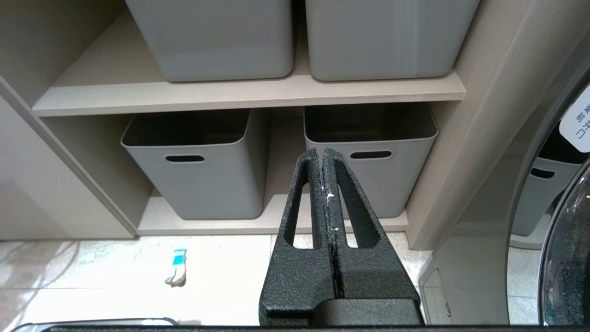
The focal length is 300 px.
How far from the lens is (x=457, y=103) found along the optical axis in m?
0.495

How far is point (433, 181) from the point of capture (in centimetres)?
60.3

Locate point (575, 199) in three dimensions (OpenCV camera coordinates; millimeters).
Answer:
(266, 32, 281)

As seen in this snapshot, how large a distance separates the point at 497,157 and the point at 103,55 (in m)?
0.758

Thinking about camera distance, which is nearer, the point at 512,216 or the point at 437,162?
the point at 512,216

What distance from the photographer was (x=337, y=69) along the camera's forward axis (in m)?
0.474

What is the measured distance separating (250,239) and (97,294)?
1.293 feet

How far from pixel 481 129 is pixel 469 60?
0.106 m

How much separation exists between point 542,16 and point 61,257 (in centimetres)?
110.9

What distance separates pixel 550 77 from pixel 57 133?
0.762 m

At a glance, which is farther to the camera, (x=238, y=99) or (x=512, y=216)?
(x=238, y=99)

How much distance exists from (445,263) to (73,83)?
0.771 m

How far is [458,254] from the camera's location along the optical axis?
0.507 metres

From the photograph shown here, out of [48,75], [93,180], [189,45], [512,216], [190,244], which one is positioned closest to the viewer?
[512,216]

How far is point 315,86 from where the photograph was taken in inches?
19.59

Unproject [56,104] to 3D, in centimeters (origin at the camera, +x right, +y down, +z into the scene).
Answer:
(-41.4, -10.7, 50.9)

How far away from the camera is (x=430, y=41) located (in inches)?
17.09

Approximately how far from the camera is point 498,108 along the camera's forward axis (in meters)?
0.423

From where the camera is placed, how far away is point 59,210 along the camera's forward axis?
2.316 feet

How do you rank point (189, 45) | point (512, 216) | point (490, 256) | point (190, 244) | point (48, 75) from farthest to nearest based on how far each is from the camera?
point (190, 244) → point (48, 75) → point (189, 45) → point (490, 256) → point (512, 216)

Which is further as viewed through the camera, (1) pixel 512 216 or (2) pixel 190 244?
(2) pixel 190 244

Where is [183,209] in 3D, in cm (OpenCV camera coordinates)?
(-28.9, 11.0, 76.6)

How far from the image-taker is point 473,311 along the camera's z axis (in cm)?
46.1
